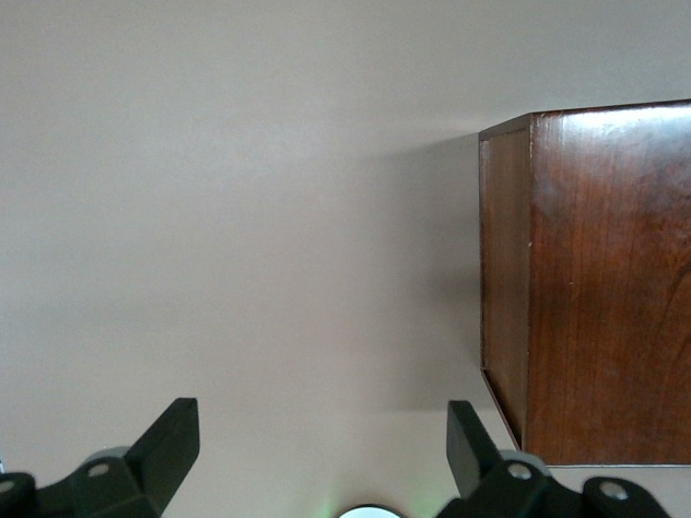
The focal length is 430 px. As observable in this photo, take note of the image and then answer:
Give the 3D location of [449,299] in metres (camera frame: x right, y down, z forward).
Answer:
(0.152, 0.060, 0.613)

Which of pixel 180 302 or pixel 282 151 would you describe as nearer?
pixel 282 151

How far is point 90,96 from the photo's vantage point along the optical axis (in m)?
0.605

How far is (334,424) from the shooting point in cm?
67.5

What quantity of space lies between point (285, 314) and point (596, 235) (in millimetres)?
428

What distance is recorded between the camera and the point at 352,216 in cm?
60.3

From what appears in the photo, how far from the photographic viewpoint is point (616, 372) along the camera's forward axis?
39.3cm

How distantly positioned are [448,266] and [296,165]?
258 mm

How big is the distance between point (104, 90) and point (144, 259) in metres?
0.248

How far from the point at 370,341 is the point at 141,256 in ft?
1.219

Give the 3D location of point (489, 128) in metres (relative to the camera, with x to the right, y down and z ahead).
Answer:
(0.176, -0.160, 0.517)

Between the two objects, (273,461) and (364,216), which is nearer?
(364,216)

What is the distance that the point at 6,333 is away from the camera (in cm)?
69.7

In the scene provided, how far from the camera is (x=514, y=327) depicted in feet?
1.449

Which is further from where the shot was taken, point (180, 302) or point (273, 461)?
point (273, 461)

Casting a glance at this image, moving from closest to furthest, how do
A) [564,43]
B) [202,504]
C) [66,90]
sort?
[564,43], [66,90], [202,504]

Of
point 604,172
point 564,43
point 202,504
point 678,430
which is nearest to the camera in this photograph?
point 604,172

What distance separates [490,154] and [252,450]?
0.586 meters

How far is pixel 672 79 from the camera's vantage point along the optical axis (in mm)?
527

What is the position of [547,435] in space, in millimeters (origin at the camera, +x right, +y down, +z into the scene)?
(200, 175, 414)

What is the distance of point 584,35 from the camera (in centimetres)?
52.6

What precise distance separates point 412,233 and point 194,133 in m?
0.340

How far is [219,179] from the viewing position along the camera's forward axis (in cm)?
61.2
